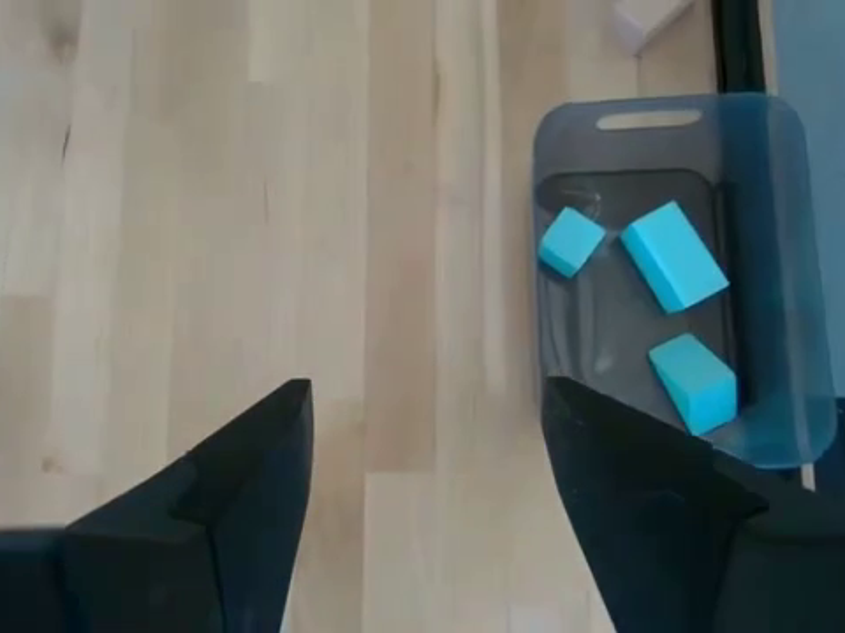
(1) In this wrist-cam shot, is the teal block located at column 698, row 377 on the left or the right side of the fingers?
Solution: With the gripper as reference, the teal block located at column 698, row 377 sits to the right.
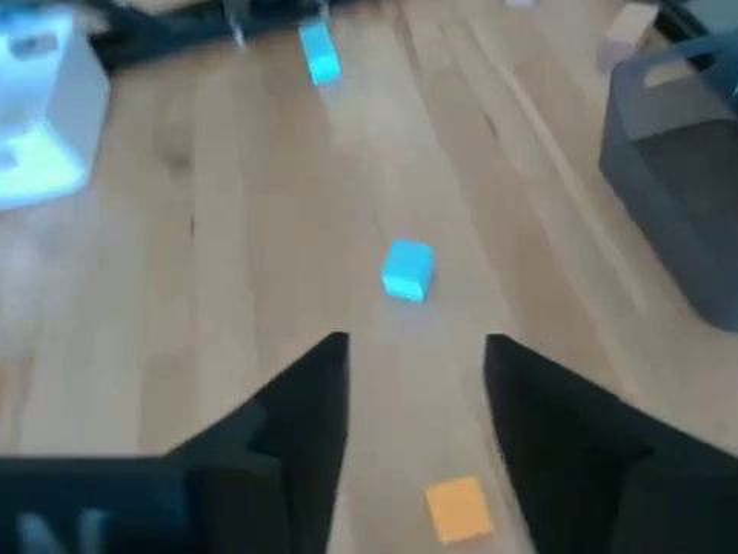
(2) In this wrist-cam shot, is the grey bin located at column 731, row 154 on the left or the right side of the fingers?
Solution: With the gripper as reference, the grey bin sits to the right.
